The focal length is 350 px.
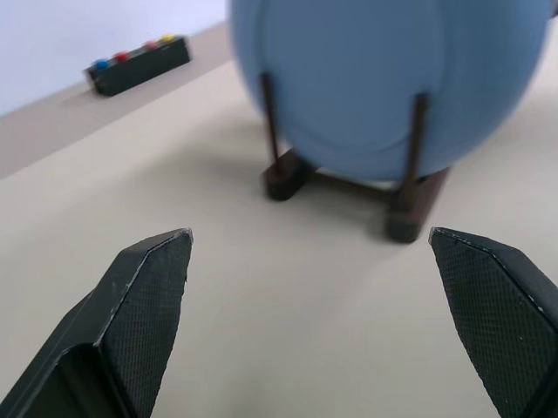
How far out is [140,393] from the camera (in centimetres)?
6.6

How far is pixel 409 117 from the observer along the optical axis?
19.6cm

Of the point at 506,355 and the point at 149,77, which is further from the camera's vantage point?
the point at 149,77

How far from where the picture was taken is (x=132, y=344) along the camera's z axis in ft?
0.21

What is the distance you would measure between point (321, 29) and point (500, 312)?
0.570 ft

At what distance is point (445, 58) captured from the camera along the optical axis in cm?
16.8

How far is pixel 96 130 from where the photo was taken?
17.48 inches

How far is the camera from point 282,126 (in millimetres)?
258

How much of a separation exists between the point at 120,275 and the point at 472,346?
8.1cm

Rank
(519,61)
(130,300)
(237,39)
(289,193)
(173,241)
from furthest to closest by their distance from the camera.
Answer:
(289,193)
(237,39)
(519,61)
(173,241)
(130,300)

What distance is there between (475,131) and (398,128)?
0.04 m

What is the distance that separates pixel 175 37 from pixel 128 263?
2.080 ft

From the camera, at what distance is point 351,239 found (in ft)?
0.79

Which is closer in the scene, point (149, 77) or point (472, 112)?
point (472, 112)

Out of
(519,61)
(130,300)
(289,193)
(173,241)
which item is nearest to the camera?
(130,300)

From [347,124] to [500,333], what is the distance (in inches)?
6.85

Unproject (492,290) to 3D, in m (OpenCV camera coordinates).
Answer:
(0.046, 0.017, 0.073)

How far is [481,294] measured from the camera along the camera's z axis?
0.252 ft

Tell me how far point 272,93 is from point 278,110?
0.045 feet

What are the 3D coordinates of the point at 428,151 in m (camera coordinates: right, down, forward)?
(0.090, -0.035, 0.205)

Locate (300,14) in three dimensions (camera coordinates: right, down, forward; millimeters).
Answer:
(12, -111, 193)

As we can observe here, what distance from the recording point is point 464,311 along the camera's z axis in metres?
0.09

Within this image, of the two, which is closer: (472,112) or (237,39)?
(472,112)
